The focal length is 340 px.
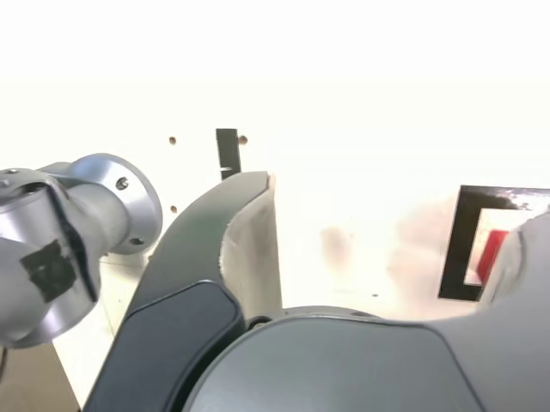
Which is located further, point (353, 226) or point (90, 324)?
point (90, 324)

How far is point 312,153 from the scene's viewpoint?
266 millimetres

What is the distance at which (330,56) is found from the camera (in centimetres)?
23.5

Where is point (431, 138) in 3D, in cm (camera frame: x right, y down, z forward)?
(11.5, -4.9, 24.1)

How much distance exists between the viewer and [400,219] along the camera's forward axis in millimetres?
271

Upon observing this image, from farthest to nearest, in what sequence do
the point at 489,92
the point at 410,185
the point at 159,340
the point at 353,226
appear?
1. the point at 353,226
2. the point at 410,185
3. the point at 489,92
4. the point at 159,340

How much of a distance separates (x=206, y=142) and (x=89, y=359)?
14.78 inches

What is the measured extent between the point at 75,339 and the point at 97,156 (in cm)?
28.8

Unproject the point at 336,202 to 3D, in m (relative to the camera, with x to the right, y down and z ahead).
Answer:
(0.053, -0.003, 0.279)

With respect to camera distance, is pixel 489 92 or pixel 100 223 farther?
pixel 100 223

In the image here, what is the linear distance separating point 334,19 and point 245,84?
0.078 metres

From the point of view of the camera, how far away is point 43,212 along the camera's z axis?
227mm

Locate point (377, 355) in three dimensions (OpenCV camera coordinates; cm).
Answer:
(1.7, 2.4, 5.3)

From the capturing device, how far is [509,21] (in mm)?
203

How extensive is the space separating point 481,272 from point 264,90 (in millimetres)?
229

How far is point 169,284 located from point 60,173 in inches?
11.56

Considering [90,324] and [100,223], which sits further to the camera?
[90,324]

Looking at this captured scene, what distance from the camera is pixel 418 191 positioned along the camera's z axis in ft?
0.849

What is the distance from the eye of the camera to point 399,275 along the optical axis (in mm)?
292

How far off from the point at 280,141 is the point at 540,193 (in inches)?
7.59

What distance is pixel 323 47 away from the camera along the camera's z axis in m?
0.234

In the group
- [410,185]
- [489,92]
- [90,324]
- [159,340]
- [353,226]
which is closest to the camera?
[159,340]

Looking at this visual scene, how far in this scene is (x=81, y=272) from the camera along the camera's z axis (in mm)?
255
